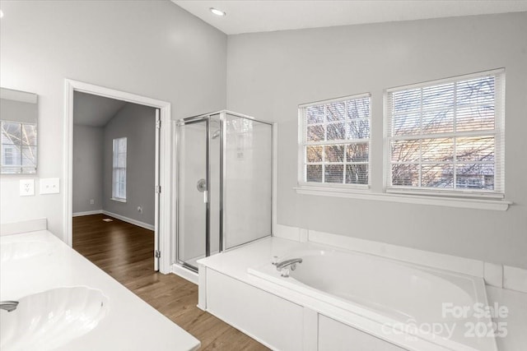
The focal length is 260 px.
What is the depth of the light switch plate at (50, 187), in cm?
207.4
